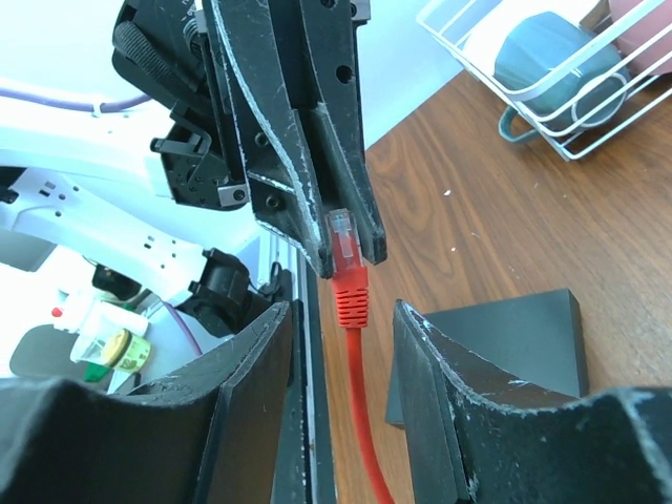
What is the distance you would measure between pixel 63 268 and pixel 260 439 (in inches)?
113.87

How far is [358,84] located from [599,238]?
0.884ft

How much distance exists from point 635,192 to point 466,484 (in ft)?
1.19

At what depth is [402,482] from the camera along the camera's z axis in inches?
13.48

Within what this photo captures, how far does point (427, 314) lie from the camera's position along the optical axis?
38.9 cm

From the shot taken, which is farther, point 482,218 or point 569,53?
point 482,218

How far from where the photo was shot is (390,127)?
0.69m

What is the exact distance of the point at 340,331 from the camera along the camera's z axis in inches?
19.51

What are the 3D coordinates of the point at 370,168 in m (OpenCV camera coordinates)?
(0.041, -0.142, 0.653)

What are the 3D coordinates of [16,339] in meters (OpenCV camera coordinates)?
(-1.864, 0.461, 2.317)

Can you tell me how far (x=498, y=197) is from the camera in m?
0.44

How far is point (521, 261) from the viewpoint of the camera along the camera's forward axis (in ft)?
1.24

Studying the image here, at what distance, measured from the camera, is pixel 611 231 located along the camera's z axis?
33.4 centimetres

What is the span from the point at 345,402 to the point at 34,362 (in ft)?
7.86

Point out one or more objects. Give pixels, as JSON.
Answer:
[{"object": "red cable", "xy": [355, 357]}]

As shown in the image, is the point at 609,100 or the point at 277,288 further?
the point at 277,288

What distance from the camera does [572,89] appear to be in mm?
338

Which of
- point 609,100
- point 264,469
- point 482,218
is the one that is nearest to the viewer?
point 264,469
